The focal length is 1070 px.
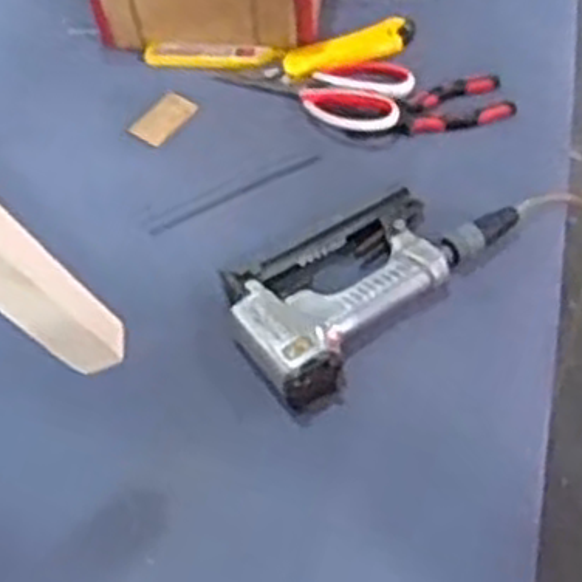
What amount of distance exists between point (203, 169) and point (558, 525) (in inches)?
35.40

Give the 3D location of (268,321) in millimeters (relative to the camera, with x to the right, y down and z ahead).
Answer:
(-17, 23, 826)

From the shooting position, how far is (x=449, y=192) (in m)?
0.935

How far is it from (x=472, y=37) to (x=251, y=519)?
54.2 centimetres

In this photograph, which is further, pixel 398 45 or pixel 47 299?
pixel 398 45

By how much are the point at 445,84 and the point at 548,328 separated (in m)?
0.263

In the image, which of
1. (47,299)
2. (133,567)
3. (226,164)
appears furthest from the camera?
(226,164)

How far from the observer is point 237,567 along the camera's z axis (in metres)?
0.768

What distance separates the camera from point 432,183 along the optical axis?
3.073 ft

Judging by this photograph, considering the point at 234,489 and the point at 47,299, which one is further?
the point at 234,489

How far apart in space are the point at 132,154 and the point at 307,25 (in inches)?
8.53

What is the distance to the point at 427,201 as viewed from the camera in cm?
91.9

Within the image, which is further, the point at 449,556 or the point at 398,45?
the point at 398,45

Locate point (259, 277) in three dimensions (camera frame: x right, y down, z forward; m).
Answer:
(-0.025, -0.011, 0.874)

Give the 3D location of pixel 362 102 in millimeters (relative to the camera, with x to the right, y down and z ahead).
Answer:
(67, -175, 993)

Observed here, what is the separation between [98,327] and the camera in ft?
2.163

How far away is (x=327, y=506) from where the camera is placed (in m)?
0.803

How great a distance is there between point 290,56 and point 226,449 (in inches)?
16.33

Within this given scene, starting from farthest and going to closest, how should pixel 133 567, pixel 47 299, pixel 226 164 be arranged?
1. pixel 226 164
2. pixel 133 567
3. pixel 47 299

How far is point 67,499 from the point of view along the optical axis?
79.0 cm

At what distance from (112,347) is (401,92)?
0.453 m

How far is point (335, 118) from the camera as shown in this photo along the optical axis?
987 mm

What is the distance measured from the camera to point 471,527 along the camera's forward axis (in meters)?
0.811
